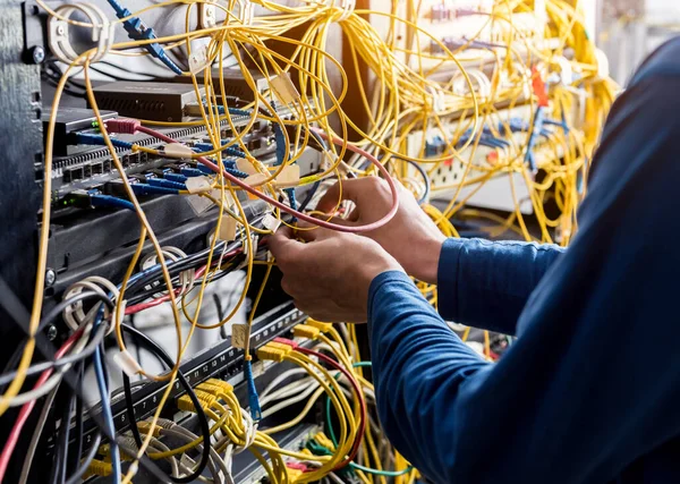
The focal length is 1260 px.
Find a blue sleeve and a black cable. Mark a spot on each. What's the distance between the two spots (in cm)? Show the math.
Blue sleeve: pixel (490, 280), depth ~ 148.9 cm
Black cable: pixel (78, 422), depth ~ 123.3 cm
Gap across the image ~ 45.2 cm
Depth gap = 148.9 - 123.3 = 25.6 cm
Distance = sqrt(gap across the image**2 + depth gap**2) = sqrt(45.2**2 + 25.6**2) = 51.9 cm
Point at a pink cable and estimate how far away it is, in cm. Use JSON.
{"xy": [291, 210], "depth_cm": 131.5}
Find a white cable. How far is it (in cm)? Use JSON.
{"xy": [50, 380], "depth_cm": 110.5}
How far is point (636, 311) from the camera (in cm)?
104.2
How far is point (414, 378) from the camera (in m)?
1.17
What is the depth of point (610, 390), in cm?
106.1
